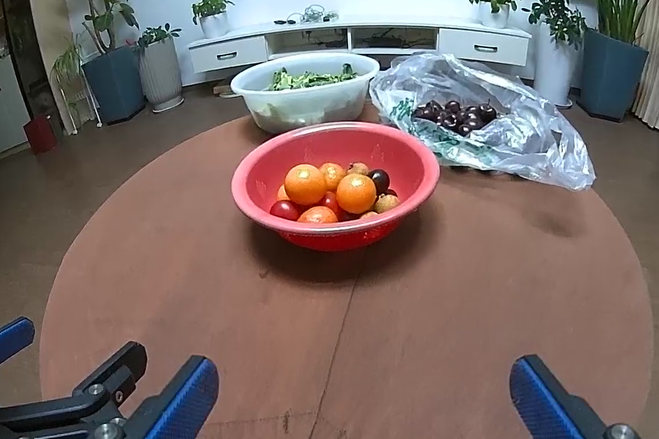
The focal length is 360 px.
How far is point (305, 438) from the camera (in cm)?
20.6
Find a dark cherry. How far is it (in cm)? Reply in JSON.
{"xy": [376, 175], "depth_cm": 34.1}
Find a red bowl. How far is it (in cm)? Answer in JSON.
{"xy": [411, 167], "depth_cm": 35.5}
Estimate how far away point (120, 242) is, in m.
0.35
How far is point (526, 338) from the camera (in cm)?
25.3
